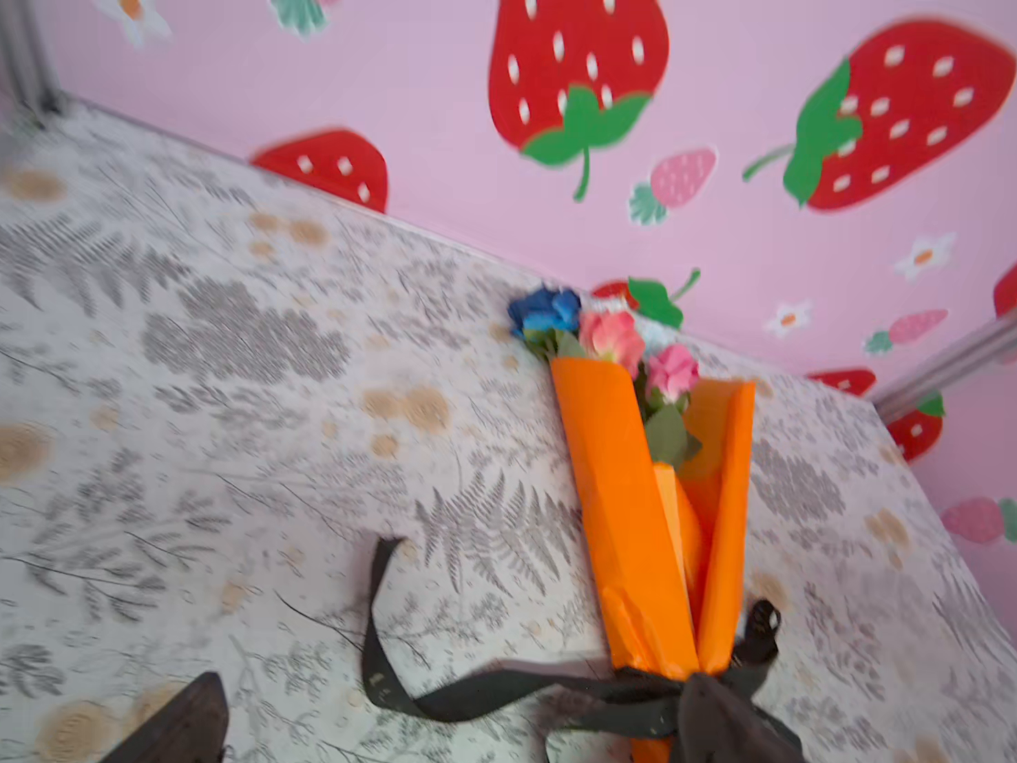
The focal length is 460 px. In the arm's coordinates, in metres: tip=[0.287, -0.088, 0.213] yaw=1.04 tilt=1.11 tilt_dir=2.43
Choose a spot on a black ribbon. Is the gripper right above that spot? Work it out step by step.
Black ribbon: at (651, 707)
Going straight down, the gripper lands at: (319, 753)
Error right in the image ≈ 0.197 m
Error up in the image ≈ 0.023 m
Image right, in the arm's axes = (cos(yaw), sin(yaw)) = (cos(1.04), sin(1.04)) = (0.506, 0.862)
Image up, in the arm's axes = (-sin(yaw), cos(yaw)) = (-0.862, 0.506)
Move = error right × image right + error up × image up = 0.197 × (0.506, 0.862) + 0.023 × (-0.862, 0.506) = (0.080, 0.181) m
New position = tip + move = (0.287, -0.088) + (0.080, 0.181) = (0.367, 0.093) m
Length of the move = √(0.080² + 0.181²) = 0.198 m
Lined up (within 0.02 m)? 0.198 ≥ 0.02, so no
